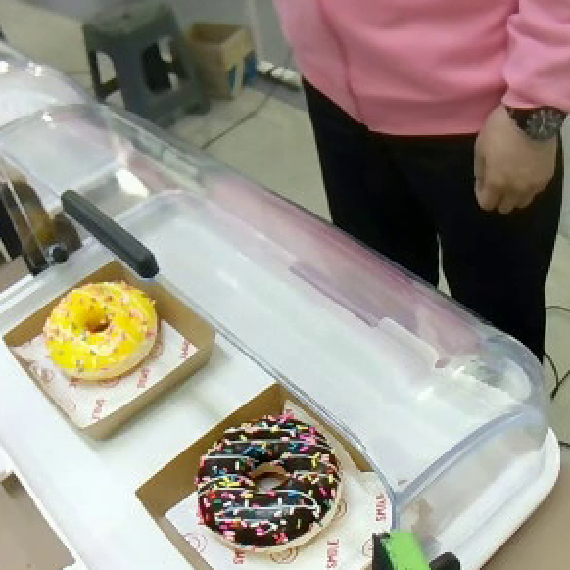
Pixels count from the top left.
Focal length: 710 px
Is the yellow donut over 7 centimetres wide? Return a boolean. True
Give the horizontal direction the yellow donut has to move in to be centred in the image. Right
